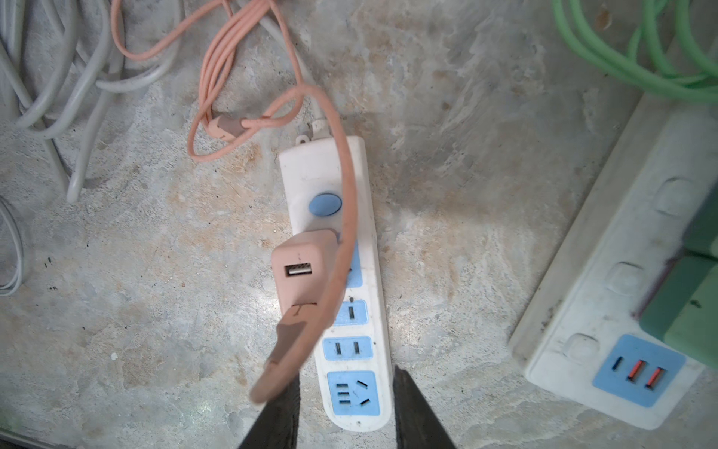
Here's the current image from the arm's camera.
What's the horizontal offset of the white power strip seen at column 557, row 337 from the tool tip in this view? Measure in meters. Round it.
Seen from the wrist camera, the white power strip seen at column 557, row 337 is offset from the fingertips by 0.12 m to the right.
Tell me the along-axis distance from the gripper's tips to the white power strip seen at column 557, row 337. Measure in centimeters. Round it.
Counting only the direction the gripper points, the white power strip seen at column 557, row 337 is ahead of the jaw tips by 5 cm.
